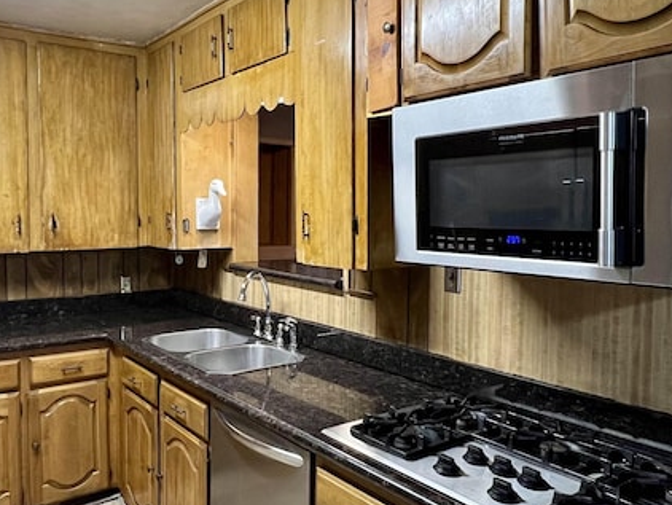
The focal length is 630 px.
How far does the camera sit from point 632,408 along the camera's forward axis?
1631mm

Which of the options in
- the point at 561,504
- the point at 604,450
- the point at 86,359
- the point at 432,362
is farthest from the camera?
the point at 86,359

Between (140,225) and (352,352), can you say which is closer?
(352,352)

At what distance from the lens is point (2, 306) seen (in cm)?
315

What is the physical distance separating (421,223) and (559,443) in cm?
62

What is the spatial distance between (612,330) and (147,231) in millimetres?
2449

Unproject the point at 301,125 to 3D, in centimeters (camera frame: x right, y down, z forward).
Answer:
(-12, -44, 217)

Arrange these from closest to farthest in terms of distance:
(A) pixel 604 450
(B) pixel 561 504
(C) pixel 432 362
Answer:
(B) pixel 561 504
(A) pixel 604 450
(C) pixel 432 362

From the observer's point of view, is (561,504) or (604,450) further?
(604,450)

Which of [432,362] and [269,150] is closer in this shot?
[432,362]

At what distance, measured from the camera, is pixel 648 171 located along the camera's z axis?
1.17 m

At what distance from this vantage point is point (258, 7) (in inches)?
93.3

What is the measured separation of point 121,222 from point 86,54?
0.89 m

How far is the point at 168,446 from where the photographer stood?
2.42 meters

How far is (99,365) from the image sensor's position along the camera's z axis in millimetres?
2909

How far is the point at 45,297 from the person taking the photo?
10.8ft

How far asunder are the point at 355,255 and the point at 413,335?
39 cm

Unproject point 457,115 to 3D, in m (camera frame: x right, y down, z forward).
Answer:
(0.28, -0.32, 1.50)

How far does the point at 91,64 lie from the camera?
3178mm

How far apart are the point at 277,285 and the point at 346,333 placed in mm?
560

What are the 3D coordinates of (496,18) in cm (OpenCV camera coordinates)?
(36, -53, 144)

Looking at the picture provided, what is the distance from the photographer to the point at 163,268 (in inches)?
148

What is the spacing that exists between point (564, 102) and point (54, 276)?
2.89 m
